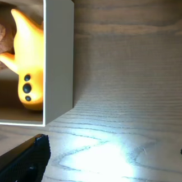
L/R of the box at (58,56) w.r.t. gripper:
left
